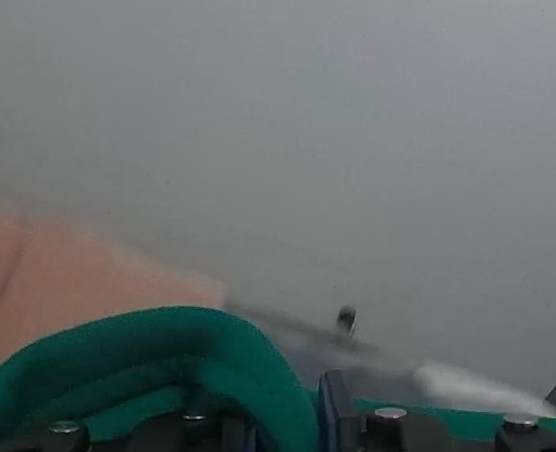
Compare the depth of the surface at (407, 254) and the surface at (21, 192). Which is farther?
surface at (407, 254)

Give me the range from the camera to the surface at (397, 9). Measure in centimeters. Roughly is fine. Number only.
111

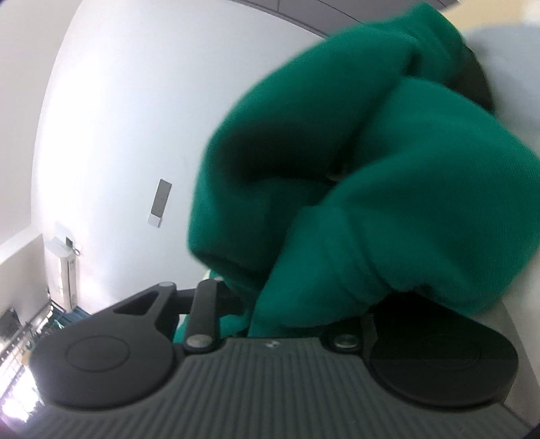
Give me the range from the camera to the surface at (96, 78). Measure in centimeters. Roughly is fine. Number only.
115

